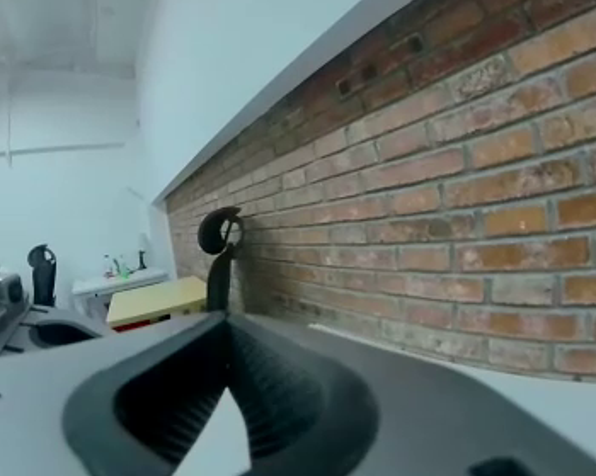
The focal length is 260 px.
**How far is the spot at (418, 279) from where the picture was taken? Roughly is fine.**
529 mm.

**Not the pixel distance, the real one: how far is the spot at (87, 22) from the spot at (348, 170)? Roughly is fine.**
2671 mm.

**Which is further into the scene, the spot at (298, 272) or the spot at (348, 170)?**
The spot at (298, 272).

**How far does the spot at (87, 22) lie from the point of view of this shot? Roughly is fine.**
1288 mm.

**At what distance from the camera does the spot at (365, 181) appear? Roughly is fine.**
576 mm.

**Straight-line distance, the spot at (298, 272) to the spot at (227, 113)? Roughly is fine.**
557 mm.

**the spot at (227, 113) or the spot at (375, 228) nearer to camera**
The spot at (375, 228).

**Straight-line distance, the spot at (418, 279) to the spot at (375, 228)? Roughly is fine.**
141 mm.

